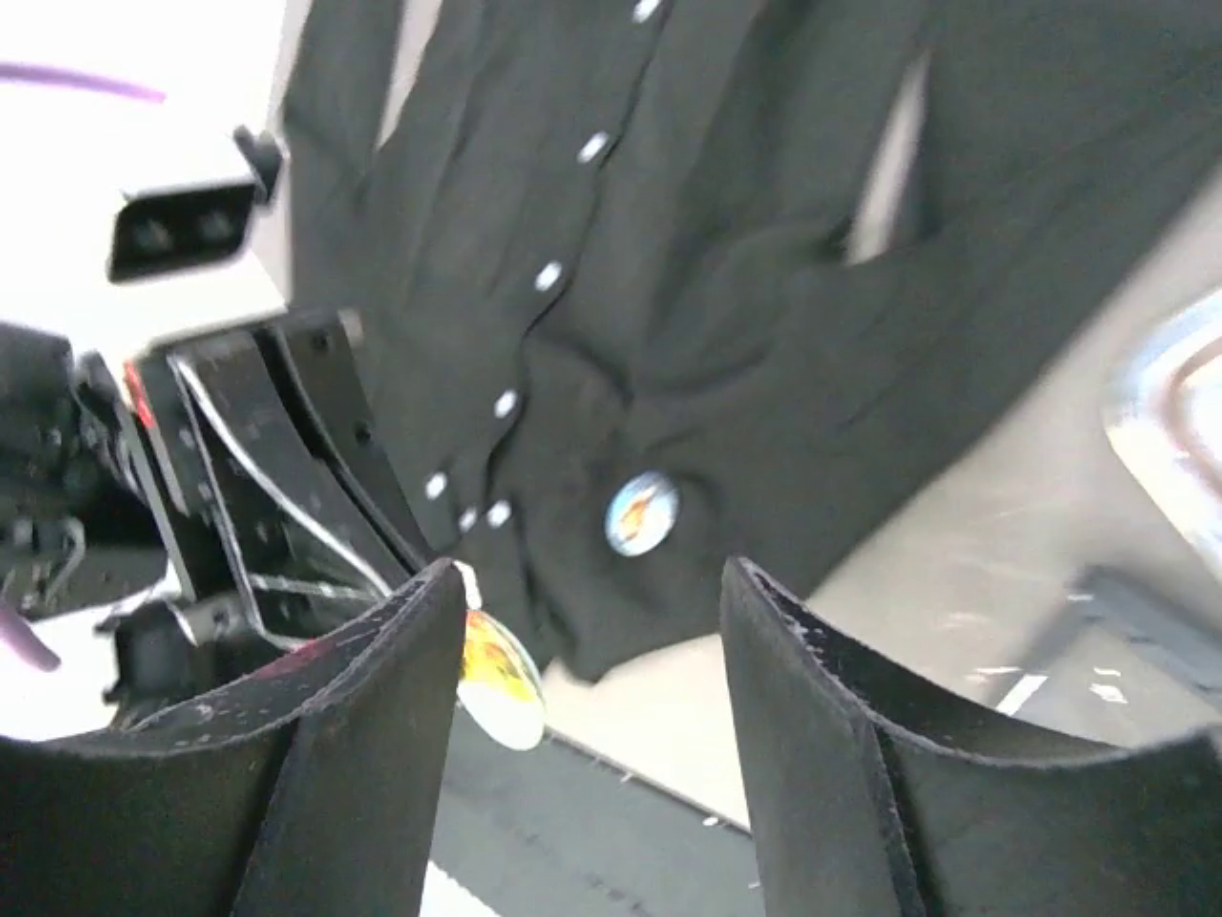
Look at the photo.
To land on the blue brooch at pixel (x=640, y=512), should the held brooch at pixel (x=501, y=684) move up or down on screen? up
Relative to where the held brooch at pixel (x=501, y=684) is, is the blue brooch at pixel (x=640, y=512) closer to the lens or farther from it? farther
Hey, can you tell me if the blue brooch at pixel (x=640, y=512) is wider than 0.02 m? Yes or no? Yes
